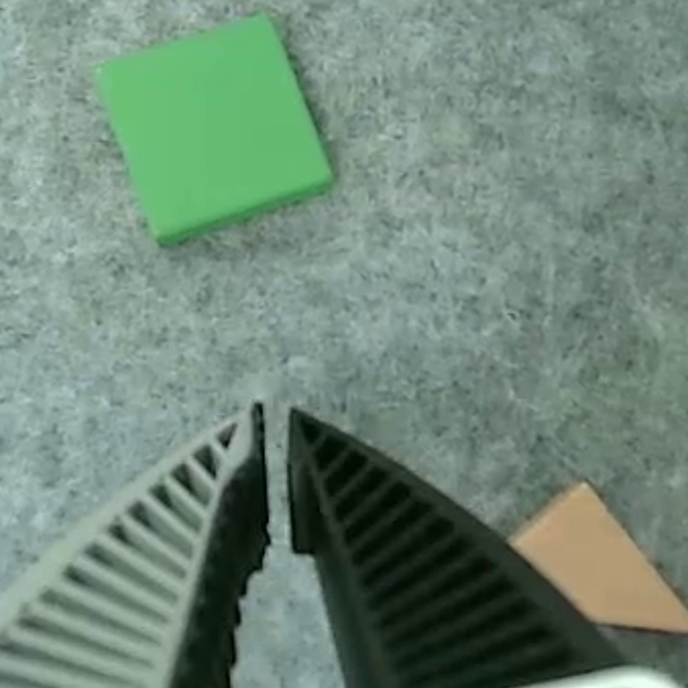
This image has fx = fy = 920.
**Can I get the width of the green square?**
~1.4 in

